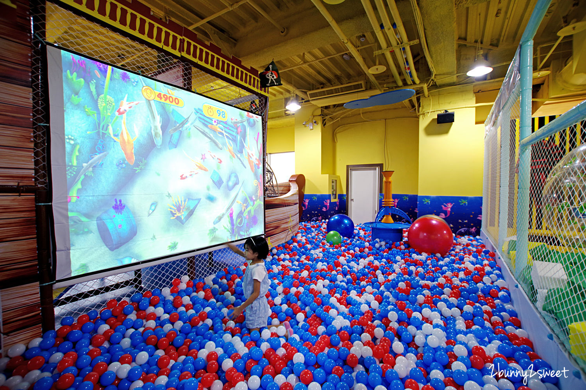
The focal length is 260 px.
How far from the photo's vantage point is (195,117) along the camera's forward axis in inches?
104

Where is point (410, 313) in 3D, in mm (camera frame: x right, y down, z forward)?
(988, 1003, 2174)

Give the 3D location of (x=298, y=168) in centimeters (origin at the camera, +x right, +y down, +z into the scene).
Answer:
(17, -80, 762)

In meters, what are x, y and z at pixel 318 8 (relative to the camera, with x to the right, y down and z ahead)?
(0.30, -2.25, 3.10)

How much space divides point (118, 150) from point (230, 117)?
4.27 feet

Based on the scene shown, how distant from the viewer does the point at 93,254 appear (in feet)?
6.30

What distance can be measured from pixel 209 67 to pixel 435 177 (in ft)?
16.8

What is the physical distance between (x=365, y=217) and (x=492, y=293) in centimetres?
477

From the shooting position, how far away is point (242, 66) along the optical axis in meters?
3.27

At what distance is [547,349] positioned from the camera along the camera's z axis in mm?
1486

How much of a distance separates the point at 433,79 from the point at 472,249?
3475 millimetres

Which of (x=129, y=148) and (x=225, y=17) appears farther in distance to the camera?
(x=225, y=17)

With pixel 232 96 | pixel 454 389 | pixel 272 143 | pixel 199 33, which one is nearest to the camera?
pixel 454 389

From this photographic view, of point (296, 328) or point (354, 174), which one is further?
point (354, 174)

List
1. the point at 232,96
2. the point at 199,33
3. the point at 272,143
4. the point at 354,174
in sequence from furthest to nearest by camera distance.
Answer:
the point at 272,143, the point at 354,174, the point at 199,33, the point at 232,96

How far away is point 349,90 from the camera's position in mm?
6348

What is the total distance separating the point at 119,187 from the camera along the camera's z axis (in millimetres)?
2041

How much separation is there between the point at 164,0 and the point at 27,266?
376 centimetres

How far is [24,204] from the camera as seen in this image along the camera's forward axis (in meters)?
1.68

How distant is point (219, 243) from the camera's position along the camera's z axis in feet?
9.44

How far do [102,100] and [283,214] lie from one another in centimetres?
299

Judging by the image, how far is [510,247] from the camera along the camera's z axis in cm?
269

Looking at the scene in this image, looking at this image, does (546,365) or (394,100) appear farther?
(394,100)
